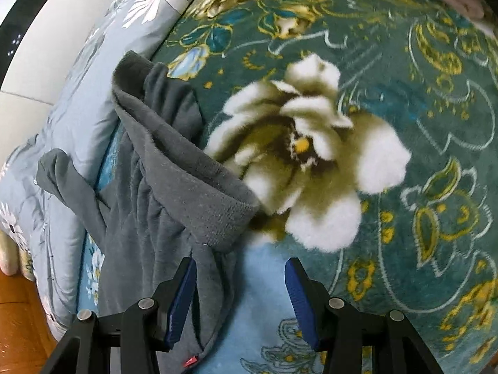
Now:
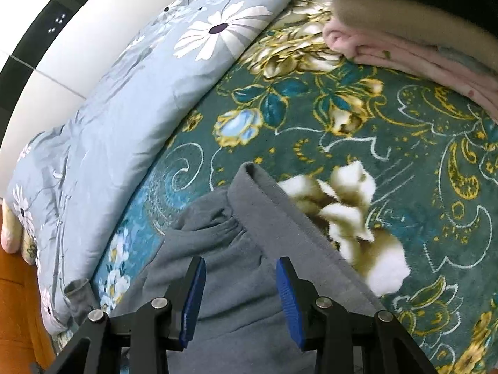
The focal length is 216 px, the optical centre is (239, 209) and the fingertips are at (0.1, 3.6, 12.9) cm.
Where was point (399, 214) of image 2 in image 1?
[375, 93]
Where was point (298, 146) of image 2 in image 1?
[247, 59]
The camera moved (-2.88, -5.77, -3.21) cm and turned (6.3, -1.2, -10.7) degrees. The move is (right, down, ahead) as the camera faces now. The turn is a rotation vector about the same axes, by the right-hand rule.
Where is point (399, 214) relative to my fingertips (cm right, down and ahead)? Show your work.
In image 1: (375, 93)
Lens distortion: too large to triangulate
Estimated depth ~ 15.9 cm
Right of the camera ~ 14.8 cm
Down from the camera ~ 0.5 cm
From the fingertips = (right, down, depth) - fingertips = (14.8, 0.5, 15.9) - (0.1, 3.6, 12.9) = (14.7, -3.1, 3.0) cm
Between the fingers? no
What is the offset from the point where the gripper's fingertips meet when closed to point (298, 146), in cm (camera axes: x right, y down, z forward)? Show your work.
In image 1: (247, 59)
Lens distortion: too large to triangulate
Estimated depth ~ 23.1 cm
Right of the camera ~ 6.8 cm
Down from the camera ~ -7.1 cm
From the fingertips = (right, down, depth) - fingertips = (6.8, -7.1, 23.1) - (0.1, 3.6, 12.9) = (6.7, -10.7, 10.2) cm
Between the fingers? no
